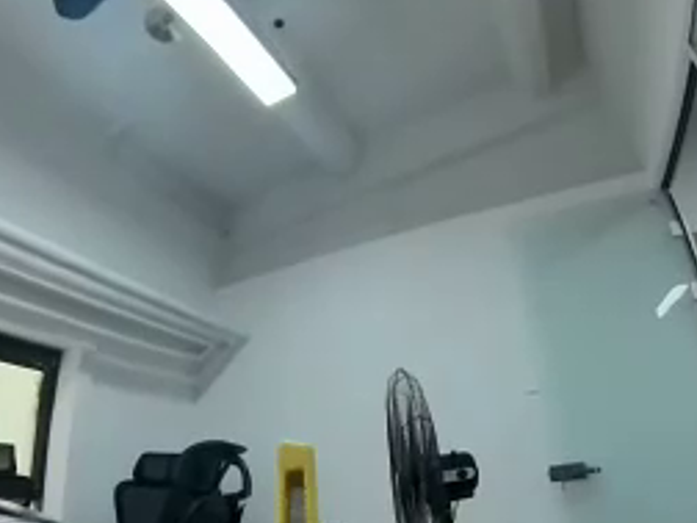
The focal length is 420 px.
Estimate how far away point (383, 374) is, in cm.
238.8
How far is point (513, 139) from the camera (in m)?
2.39
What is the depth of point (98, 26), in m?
1.97
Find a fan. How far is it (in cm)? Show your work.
Location: (427, 480)
Edge pixels: (392, 460), (472, 453)
Size in pixels = √((472 − 392)² + (460 − 453)²) = 80 px
True size ≈ 27.9 cm
Distance = focal length × true size ÷ size in pixels = 420 × 27.9 ÷ 80 = 146.5 cm
